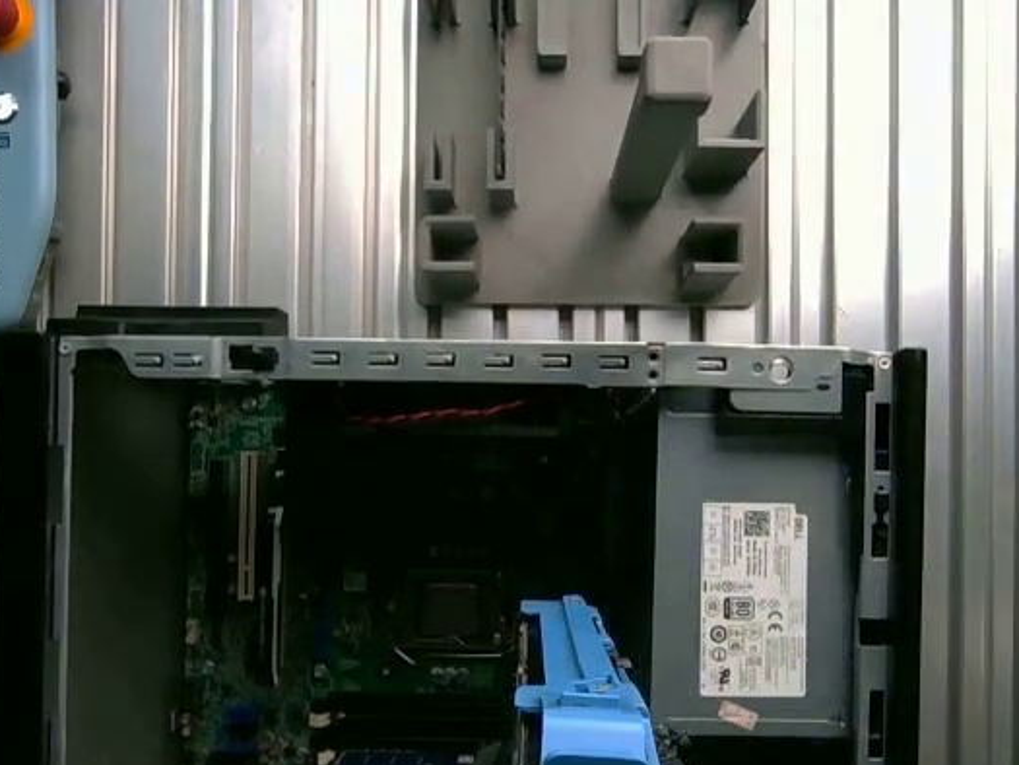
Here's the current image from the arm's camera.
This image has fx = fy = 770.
How far from the camera would you say the white sticker at x=754, y=542 is, in inches?
Approximately 12.0 inches.

Would you mind estimating how wide the white sticker at x=754, y=542 is, in inches?
It measures about 1.6 inches.

